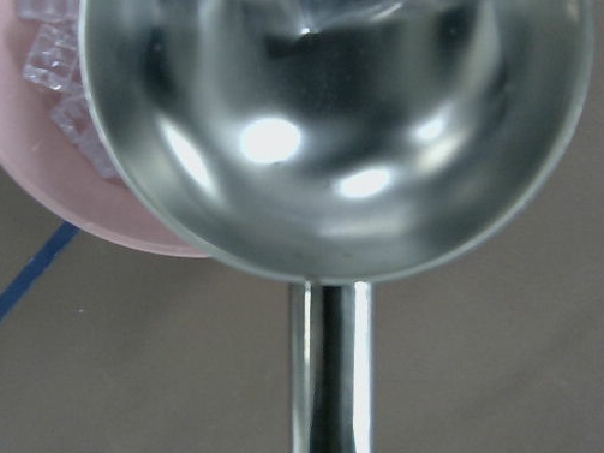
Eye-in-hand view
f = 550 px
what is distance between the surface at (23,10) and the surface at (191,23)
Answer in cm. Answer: About 13.7 centimetres.
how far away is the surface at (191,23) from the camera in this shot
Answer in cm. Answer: About 12.8 centimetres.
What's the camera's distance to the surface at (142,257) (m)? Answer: About 0.292 metres.
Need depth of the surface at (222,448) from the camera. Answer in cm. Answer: About 29.3 centimetres.
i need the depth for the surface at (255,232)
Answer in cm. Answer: About 12.1 centimetres.
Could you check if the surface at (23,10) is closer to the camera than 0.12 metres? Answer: No.
